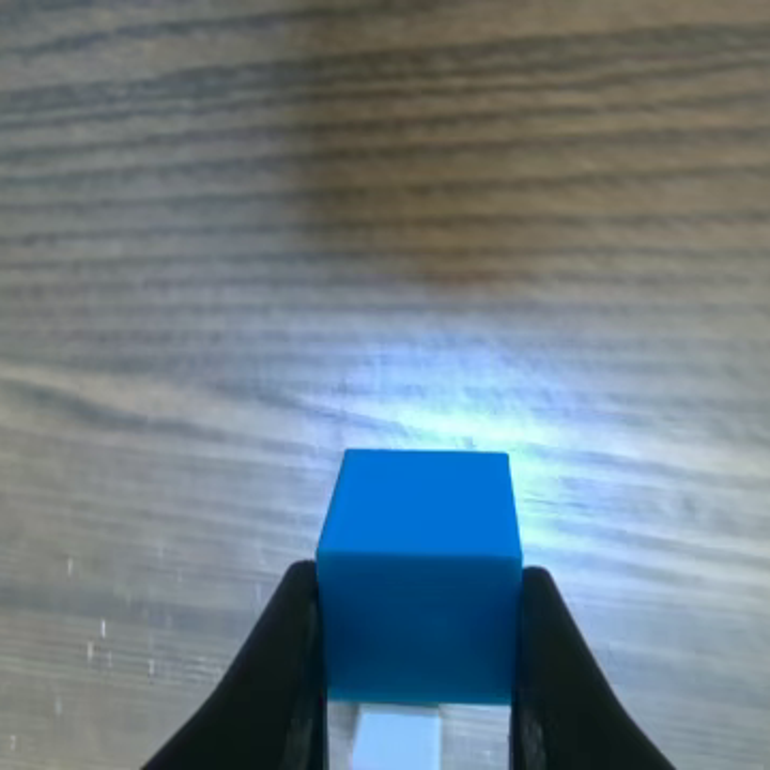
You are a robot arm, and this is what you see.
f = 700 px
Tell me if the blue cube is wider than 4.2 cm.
No
